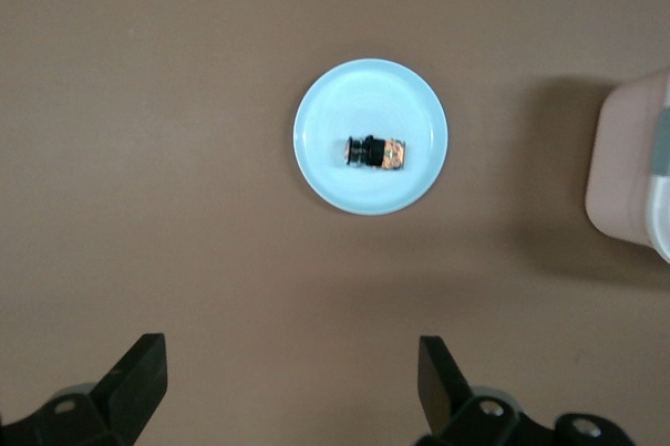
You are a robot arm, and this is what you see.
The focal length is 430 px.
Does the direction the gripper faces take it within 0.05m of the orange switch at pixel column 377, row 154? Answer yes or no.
No

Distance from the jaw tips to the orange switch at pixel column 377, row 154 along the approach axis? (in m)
Roughly 0.347m.

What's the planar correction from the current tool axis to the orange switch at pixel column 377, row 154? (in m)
0.077m right, then 0.082m up.

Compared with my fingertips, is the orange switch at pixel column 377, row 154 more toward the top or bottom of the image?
Top.

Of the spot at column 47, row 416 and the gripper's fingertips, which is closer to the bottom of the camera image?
The spot at column 47, row 416.

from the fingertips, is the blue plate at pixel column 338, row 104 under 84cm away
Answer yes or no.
Yes

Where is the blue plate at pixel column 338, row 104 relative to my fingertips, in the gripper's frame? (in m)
0.033m right, then 0.144m up, then 0.377m forward.

